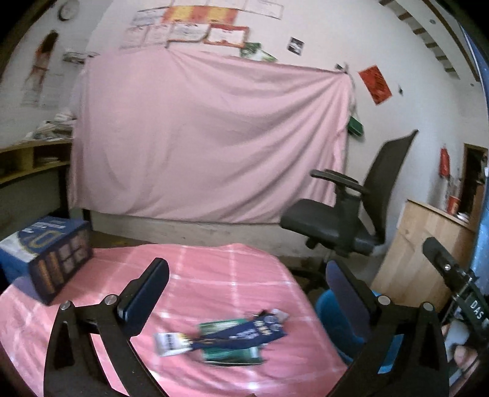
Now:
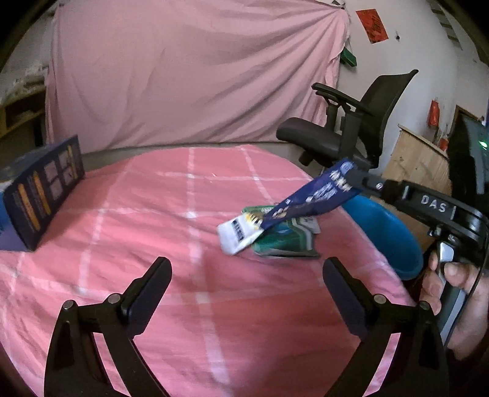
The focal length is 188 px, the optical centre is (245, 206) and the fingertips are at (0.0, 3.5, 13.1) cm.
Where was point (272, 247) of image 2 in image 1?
[215, 356]
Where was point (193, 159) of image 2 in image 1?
[182, 260]
